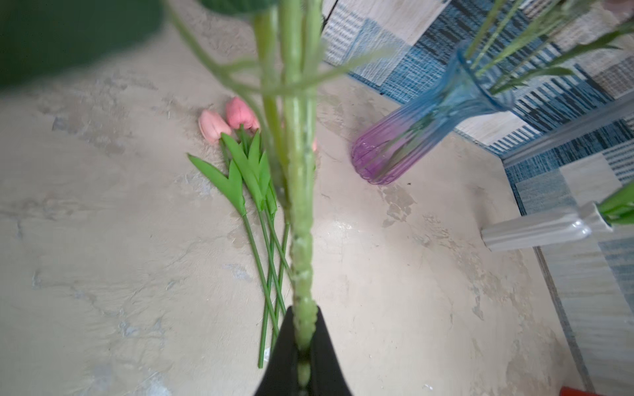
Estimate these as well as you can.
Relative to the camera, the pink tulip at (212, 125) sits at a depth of 29.8 centimeters.
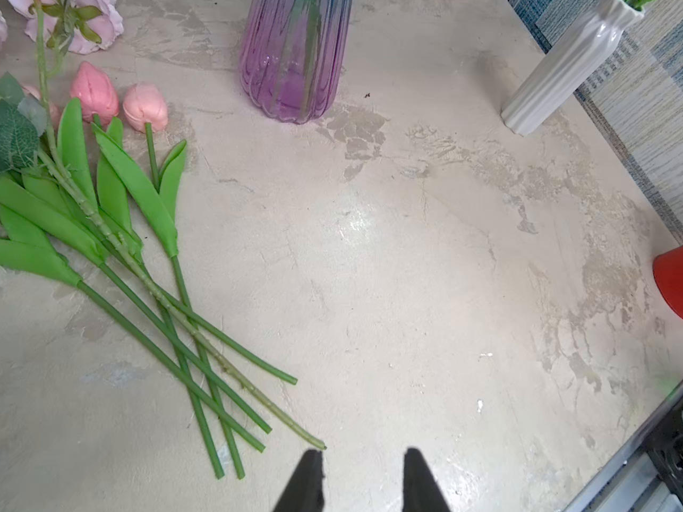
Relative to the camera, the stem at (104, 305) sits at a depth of 25.9 centimeters.
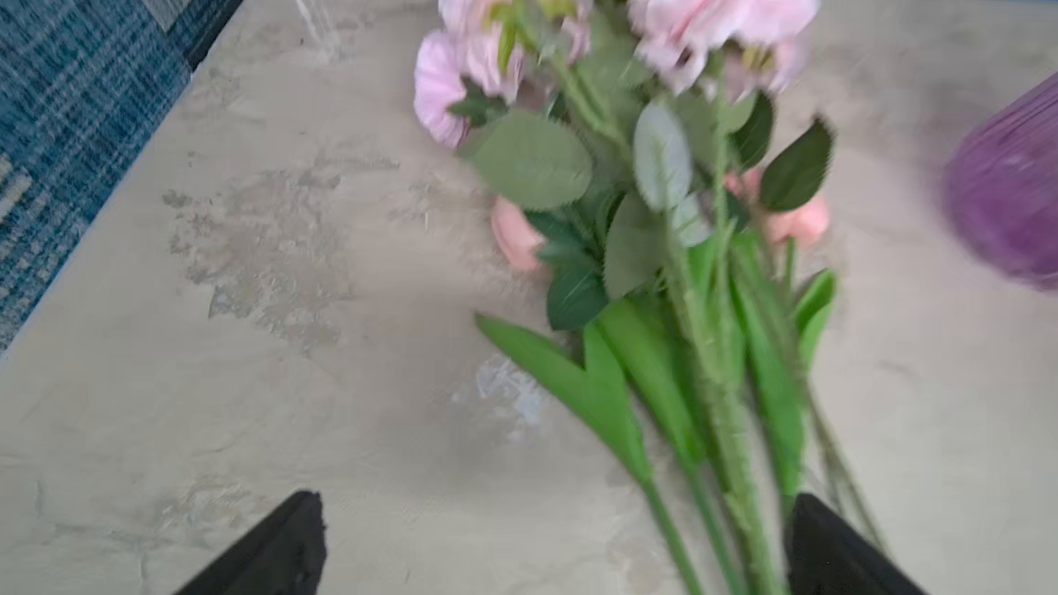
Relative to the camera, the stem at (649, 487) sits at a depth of 20.4 centimeters.
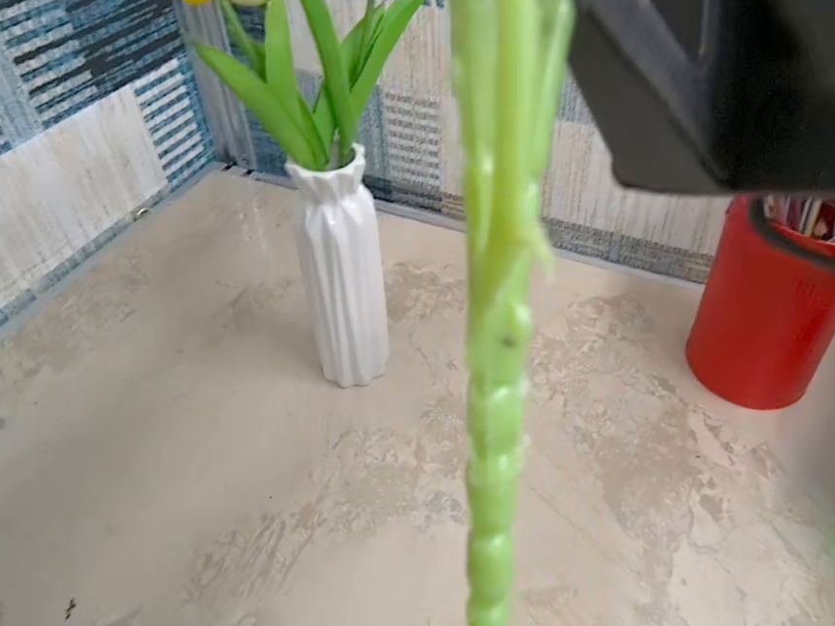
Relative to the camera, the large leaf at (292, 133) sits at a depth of 40.6 centimeters.
